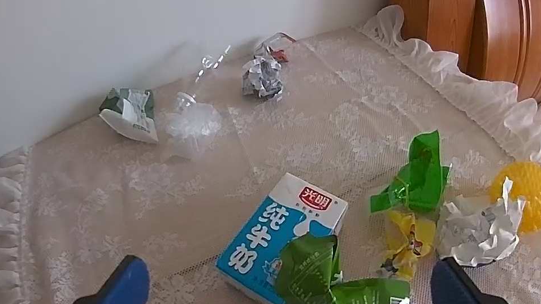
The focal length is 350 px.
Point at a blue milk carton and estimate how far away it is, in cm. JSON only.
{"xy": [297, 207], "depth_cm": 28.7}
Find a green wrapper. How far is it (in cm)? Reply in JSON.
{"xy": [419, 181], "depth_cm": 31.2}
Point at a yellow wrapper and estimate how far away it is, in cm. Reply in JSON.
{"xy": [410, 235], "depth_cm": 27.4}
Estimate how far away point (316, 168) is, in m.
0.367
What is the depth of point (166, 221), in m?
0.331
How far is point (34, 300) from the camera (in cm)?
26.5
